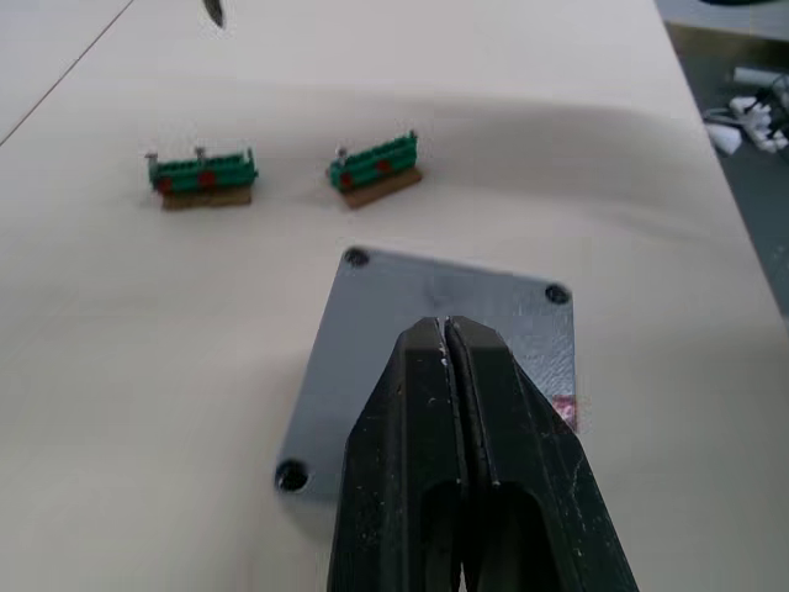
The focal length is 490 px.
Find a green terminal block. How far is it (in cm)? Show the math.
Position in the image: (351, 172)
Edges: (327, 174), (415, 152)
Size in pixels = √((415 − 327)² + (174 − 152)²) = 91 px
Real size ≈ 4.8 cm
Depth = focal length × real size ÷ size in pixels = 490 × 4.8 ÷ 91 = 25.8 cm
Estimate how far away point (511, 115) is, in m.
0.30
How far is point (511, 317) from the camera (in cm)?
14.1
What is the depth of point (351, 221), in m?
0.24
